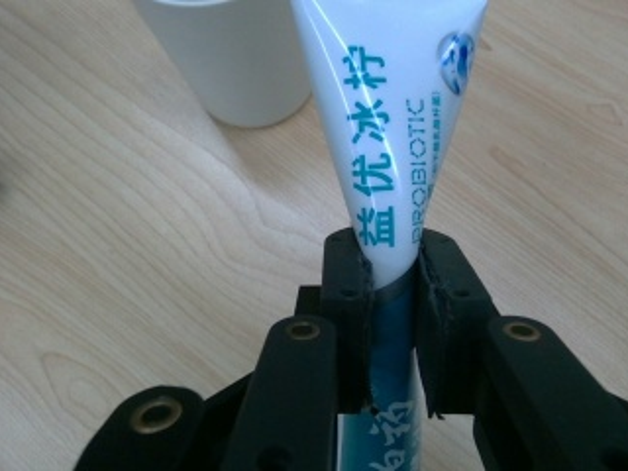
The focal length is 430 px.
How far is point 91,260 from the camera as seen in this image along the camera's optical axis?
0.23 m

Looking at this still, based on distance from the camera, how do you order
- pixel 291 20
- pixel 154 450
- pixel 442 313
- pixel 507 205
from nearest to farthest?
pixel 154 450, pixel 442 313, pixel 291 20, pixel 507 205

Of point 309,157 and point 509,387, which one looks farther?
point 309,157

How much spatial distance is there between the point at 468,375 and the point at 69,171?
242mm

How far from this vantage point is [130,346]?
8.56 inches

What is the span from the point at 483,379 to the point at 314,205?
16.3 centimetres

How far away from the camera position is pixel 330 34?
73 mm

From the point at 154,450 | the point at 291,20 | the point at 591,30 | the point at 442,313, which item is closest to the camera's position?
the point at 154,450

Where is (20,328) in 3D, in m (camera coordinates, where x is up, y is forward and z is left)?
(-0.047, 0.225, 0.146)

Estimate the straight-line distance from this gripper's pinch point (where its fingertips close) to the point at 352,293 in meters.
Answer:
0.04

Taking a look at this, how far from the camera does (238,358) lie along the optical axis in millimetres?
211

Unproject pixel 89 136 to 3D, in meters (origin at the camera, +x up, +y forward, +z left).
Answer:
(0.056, 0.248, 0.125)

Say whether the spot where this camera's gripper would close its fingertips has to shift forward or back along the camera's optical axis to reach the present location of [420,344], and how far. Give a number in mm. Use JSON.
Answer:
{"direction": "back", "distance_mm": 24}

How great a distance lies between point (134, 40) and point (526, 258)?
255 mm

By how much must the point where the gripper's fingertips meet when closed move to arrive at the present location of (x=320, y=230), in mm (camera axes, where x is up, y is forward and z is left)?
(9, 111, 14)

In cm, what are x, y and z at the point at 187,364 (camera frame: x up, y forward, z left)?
(-6.3, 21.3, 6.1)

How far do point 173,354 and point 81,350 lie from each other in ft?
0.15

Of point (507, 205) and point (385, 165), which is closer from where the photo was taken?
point (385, 165)

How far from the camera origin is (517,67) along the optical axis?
0.24m

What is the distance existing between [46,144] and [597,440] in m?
0.28

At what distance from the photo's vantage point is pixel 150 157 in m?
0.24

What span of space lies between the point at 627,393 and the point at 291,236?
18.0 centimetres

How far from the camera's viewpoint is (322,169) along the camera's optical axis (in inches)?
9.07

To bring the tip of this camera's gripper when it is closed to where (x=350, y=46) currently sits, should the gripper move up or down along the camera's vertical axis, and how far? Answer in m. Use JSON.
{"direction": "up", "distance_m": 0.039}

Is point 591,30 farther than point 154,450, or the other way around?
point 591,30

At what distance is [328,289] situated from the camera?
77mm

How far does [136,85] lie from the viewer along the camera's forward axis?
0.25m
